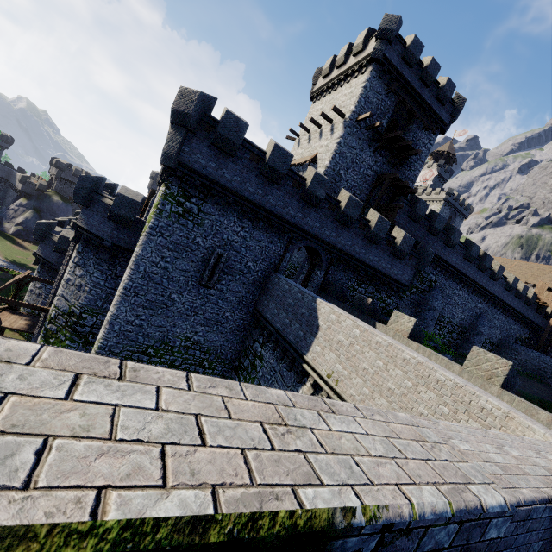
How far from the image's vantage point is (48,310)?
64.6 feet

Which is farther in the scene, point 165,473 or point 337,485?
point 337,485

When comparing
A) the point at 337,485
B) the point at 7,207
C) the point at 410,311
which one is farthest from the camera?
the point at 7,207

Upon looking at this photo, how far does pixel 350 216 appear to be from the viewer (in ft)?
60.8

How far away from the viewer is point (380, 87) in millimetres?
23328

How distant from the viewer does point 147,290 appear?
15500 mm

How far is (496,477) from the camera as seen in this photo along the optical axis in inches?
90.1

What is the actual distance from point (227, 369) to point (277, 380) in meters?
5.79

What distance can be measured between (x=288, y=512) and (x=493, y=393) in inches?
460

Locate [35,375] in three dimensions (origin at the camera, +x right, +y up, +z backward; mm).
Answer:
(-1033, -428, -1187)

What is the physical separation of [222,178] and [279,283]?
266 inches

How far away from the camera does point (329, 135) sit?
24578mm

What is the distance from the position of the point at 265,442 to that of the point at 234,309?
16713 mm

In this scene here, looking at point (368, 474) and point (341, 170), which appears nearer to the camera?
point (368, 474)

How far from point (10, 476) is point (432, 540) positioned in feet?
6.77

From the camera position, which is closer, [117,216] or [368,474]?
[368,474]

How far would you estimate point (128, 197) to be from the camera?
16875 mm

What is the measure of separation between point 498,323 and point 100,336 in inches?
1762

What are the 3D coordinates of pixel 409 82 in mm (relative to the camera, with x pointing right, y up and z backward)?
(11452, 16640, -23719)

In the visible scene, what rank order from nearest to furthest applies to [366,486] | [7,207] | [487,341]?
[366,486] → [487,341] → [7,207]

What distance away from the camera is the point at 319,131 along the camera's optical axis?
2673 cm

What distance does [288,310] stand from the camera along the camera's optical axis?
48.1ft

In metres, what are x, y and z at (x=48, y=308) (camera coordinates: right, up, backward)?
(-16.22, -2.31, -19.70)
